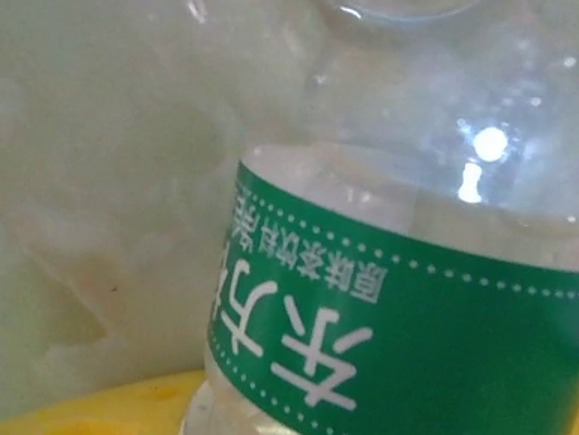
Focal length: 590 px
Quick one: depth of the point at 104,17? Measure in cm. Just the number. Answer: 7.4
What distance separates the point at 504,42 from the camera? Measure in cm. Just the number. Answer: 9.1
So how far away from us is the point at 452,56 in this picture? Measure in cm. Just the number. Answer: 8.9
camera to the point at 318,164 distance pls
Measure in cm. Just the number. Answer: 8.2
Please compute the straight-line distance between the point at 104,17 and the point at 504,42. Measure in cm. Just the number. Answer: 6.0
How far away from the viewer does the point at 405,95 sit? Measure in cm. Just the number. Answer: 8.8
